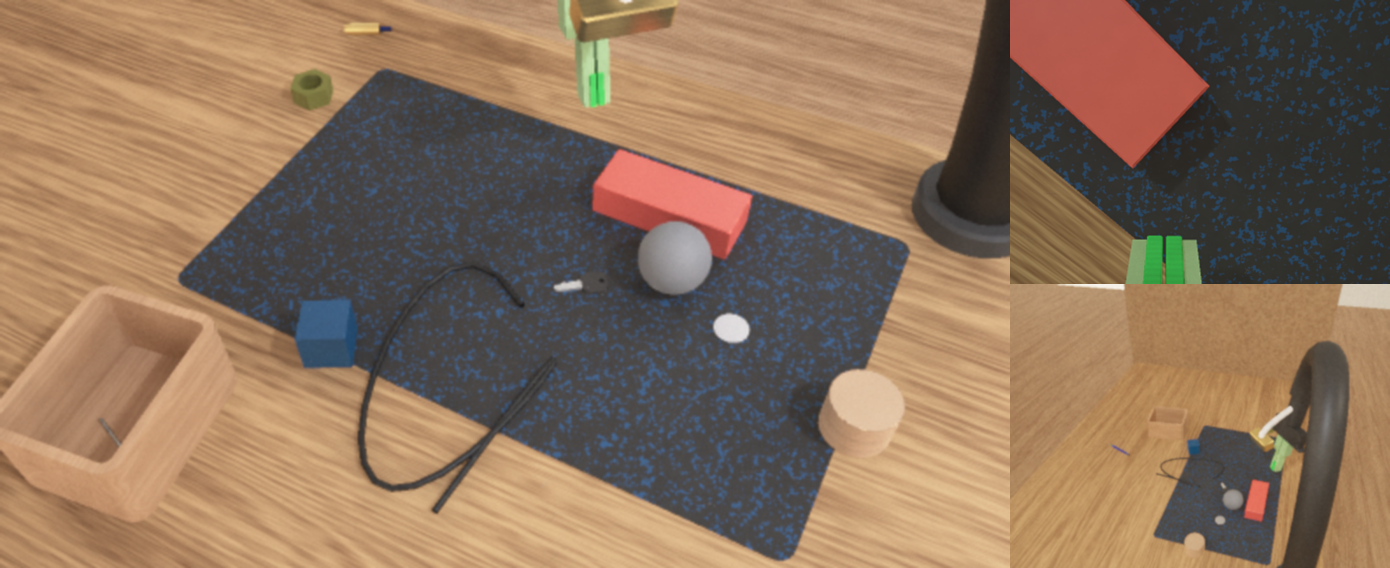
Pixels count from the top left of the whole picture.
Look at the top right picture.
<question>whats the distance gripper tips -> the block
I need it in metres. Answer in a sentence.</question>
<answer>Right now, the block is 0.087 metres from the gripper tips.</answer>
